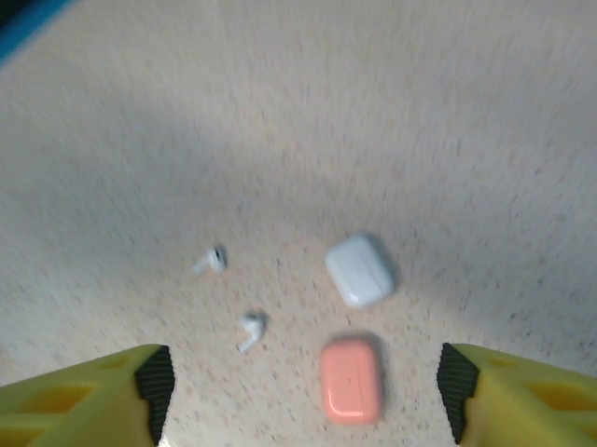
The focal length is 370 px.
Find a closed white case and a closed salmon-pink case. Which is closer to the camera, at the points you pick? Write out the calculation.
Closed white case: at (358, 270), depth ≈ 29.4 cm
Closed salmon-pink case: at (352, 380), depth ≈ 26.4 cm
Comparison: 26.4 < 29.4
Answer: closed salmon-pink case
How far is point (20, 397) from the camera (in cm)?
6.5
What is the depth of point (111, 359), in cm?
8.0
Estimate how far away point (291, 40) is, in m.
0.439
